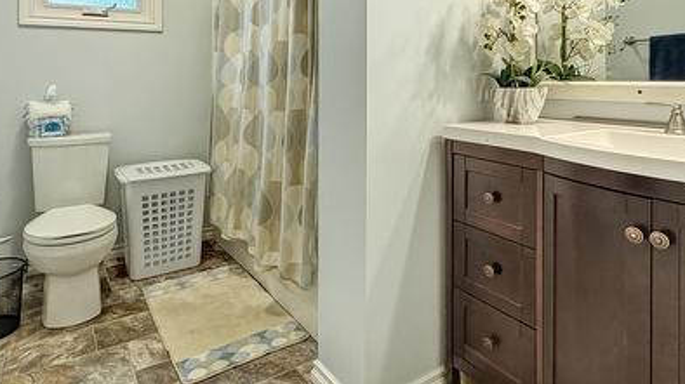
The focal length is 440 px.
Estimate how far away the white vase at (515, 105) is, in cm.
146.5
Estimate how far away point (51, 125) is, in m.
2.32
